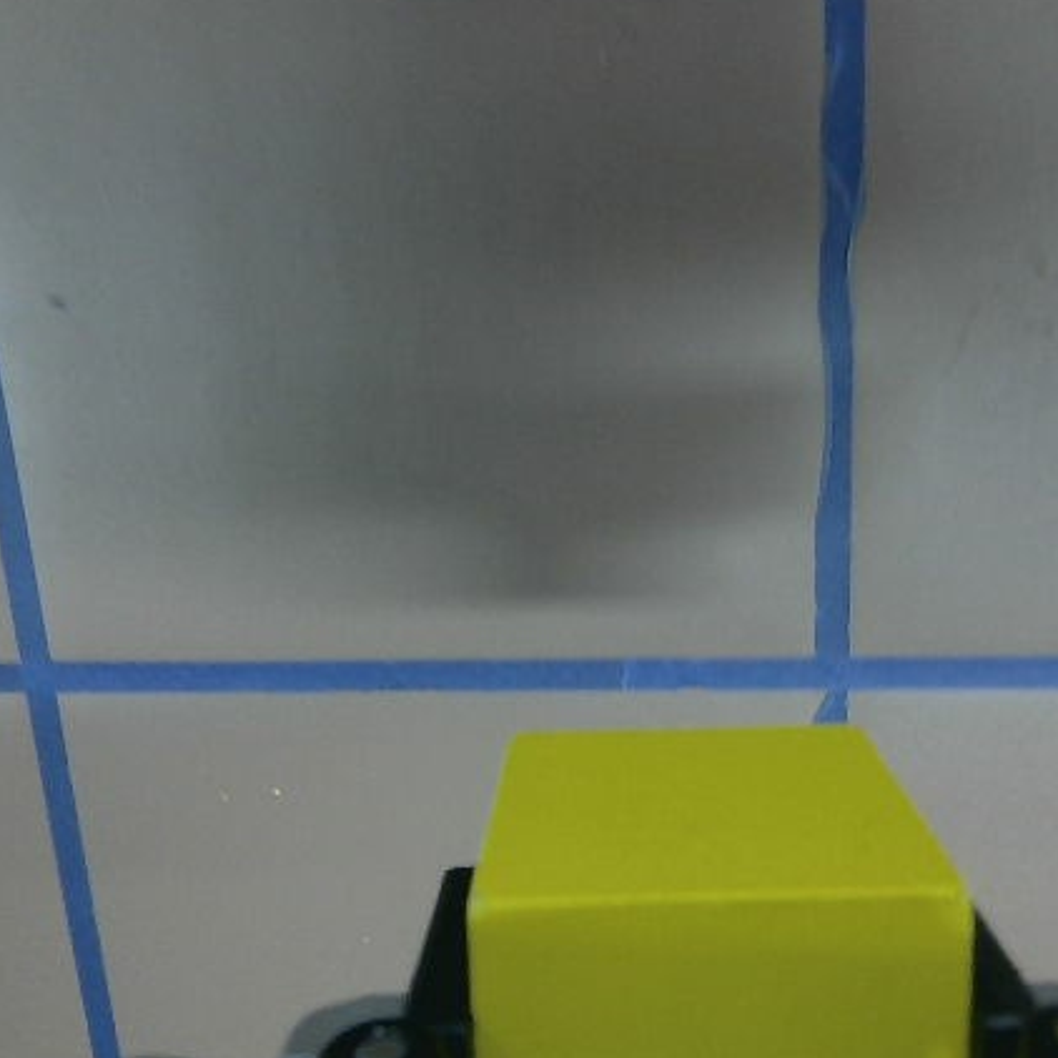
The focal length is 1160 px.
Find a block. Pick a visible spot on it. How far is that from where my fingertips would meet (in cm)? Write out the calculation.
Where the fingertips would meet: at (693, 925), depth ≈ 16.0 cm
Block: at (723, 916), depth ≈ 11.9 cm
Ahead = object depth - fingertip depth = 11.9 - 16.0 = -4.1 cm
Right of the fingertips ≈ 0.0 cm
Down from the fingertips ≈ -1.6 cm
Total distance = √(ahead² + right² + down²) = √((-4.1)² + 0.0² + (-1.6)²) = 4.4 cm
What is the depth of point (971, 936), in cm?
12.5
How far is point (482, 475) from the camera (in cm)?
33.1
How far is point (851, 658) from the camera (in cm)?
33.4
